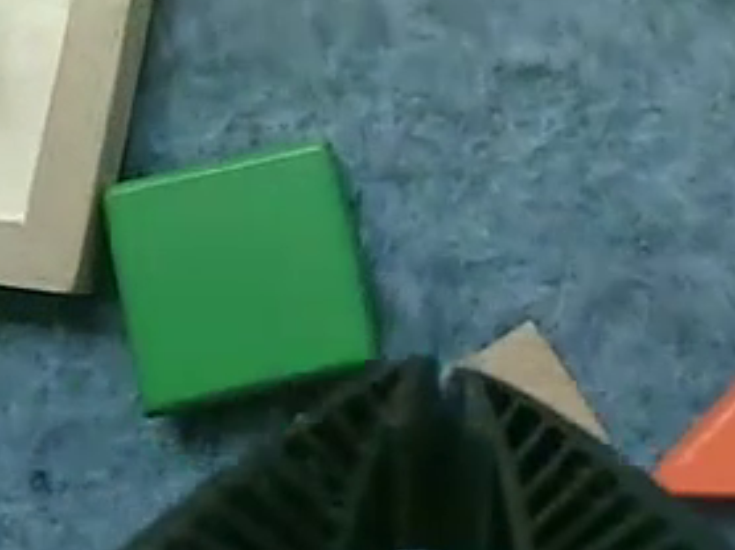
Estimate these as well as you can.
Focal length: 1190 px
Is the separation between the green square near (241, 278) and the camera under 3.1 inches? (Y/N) N
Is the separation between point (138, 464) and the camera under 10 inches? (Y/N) Y
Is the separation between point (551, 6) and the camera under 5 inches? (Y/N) N
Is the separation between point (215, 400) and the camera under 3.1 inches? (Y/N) N
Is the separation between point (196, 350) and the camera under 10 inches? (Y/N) Y
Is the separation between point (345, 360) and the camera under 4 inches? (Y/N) N
